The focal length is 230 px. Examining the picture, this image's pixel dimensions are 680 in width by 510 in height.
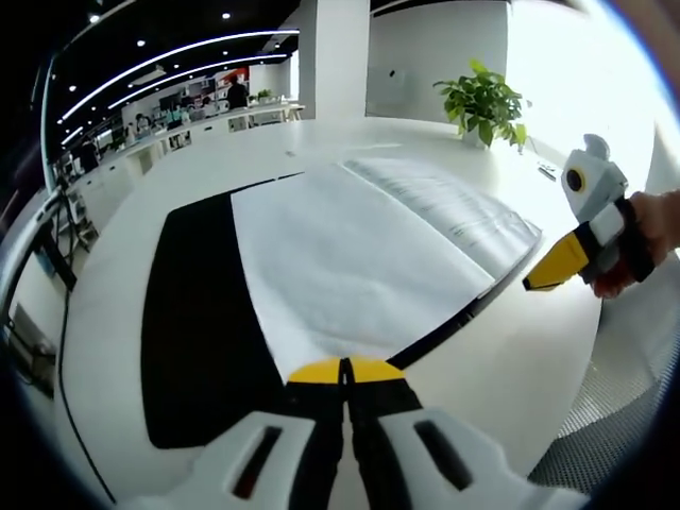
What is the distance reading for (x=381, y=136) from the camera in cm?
61.8

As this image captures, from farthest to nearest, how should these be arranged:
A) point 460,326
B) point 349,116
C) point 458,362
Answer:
point 349,116, point 460,326, point 458,362

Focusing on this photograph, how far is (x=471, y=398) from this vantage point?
104 millimetres

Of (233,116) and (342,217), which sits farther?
(233,116)

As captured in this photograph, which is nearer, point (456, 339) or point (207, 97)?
point (456, 339)

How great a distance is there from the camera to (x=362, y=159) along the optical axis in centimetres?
36.8

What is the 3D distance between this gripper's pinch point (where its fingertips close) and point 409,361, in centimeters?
4.2

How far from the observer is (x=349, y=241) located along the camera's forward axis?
208 mm

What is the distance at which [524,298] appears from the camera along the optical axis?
161 millimetres

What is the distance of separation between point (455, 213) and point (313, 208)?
0.171 m

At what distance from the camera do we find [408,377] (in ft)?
0.393

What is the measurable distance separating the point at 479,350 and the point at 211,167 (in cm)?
56.1

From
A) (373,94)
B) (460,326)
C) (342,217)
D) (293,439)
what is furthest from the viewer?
(373,94)

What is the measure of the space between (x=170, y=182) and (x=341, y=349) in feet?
1.698

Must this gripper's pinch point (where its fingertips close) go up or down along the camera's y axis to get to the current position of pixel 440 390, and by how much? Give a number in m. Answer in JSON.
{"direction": "down", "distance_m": 0.026}

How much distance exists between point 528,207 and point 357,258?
377 millimetres

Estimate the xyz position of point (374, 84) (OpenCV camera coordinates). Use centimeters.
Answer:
(51.1, -276.4, 282.3)

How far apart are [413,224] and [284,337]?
166 mm

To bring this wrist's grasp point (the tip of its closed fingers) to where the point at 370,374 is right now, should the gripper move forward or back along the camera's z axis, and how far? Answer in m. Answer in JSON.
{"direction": "back", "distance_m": 0.027}

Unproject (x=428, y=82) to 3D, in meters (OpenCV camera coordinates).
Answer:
(1.117, -2.255, 2.109)

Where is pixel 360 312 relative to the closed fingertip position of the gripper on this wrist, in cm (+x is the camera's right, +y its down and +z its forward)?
(0.9, -1.9, 3.6)

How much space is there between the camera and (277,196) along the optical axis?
0.283 metres

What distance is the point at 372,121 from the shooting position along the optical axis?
88.3 centimetres

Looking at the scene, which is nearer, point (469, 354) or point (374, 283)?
point (469, 354)

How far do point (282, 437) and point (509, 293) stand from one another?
21.2 centimetres

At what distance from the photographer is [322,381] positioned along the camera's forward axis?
0.082 m

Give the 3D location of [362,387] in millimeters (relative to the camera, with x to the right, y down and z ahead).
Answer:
(8, 53, 79)
